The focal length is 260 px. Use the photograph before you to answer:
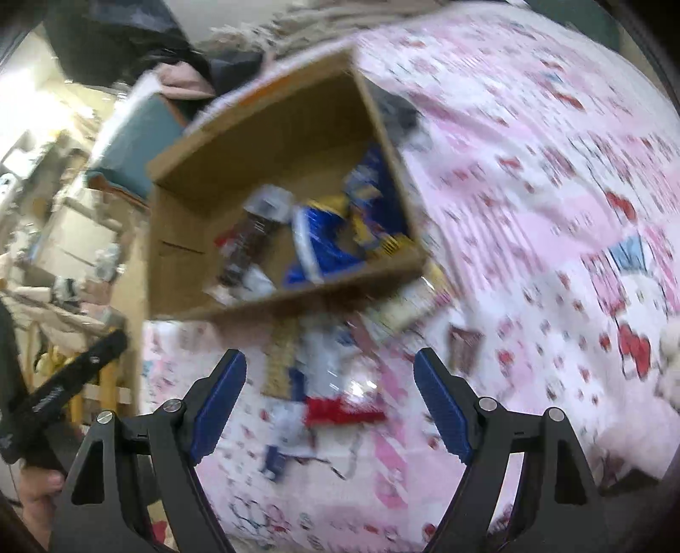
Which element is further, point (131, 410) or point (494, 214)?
point (131, 410)

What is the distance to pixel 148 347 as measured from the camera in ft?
1.232

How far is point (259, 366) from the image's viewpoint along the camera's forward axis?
26.8 centimetres

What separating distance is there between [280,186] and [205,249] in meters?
0.143

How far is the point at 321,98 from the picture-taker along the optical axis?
0.207 m

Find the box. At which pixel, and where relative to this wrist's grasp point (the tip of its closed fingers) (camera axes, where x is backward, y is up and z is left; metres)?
(272, 123), offset (-0.104, 0.202, 0.061)

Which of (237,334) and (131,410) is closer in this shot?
(237,334)

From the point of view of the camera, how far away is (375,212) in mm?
204

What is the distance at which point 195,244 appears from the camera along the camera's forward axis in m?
0.331

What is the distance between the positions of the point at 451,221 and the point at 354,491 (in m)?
0.263

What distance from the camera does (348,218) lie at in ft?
0.863

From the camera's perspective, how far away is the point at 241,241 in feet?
0.964

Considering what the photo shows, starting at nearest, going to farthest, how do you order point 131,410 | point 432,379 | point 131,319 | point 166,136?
point 432,379 → point 166,136 → point 131,410 → point 131,319

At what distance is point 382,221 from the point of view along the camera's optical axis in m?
0.205

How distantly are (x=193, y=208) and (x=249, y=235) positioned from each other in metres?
0.125

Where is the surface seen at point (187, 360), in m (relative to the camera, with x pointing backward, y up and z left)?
(-0.313, -0.107, 0.196)

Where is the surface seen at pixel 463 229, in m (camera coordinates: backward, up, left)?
(-0.222, 0.051, -0.128)

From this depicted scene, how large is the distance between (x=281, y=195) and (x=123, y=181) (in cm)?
48.7
